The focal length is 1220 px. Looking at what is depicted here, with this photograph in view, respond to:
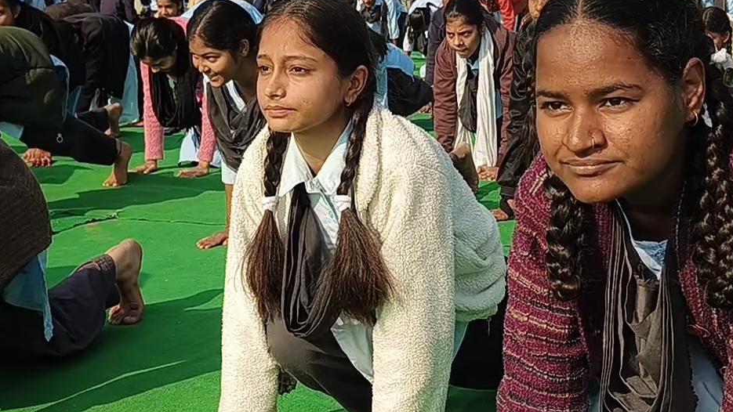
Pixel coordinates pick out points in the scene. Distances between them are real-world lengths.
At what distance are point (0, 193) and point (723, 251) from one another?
7.30ft

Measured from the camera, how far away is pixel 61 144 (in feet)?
21.5

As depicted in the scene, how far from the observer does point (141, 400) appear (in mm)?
3516

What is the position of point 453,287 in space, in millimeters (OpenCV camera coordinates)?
(189, 176, 2638)

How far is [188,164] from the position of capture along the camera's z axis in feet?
24.6

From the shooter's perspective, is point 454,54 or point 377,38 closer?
point 377,38

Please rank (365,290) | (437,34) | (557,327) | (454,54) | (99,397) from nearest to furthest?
(557,327)
(365,290)
(99,397)
(454,54)
(437,34)

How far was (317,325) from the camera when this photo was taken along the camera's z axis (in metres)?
2.59

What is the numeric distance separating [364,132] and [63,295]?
164 cm

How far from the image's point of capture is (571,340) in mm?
1916

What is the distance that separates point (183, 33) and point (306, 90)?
145 inches

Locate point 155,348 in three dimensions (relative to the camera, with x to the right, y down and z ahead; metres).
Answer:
(-0.69, 0.46, 3.98)

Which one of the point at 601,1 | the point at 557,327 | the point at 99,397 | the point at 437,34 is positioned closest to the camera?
the point at 601,1

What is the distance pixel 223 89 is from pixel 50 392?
1.72 m

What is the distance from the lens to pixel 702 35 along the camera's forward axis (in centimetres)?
168

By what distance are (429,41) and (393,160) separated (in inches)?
283

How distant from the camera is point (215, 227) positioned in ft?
18.9

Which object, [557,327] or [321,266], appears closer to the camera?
[557,327]

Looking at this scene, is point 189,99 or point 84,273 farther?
point 189,99

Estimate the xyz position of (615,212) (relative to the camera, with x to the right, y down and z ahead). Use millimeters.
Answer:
(379, 10, 1847)

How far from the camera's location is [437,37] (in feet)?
30.7

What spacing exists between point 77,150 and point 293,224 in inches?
168

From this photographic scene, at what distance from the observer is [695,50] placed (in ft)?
5.41
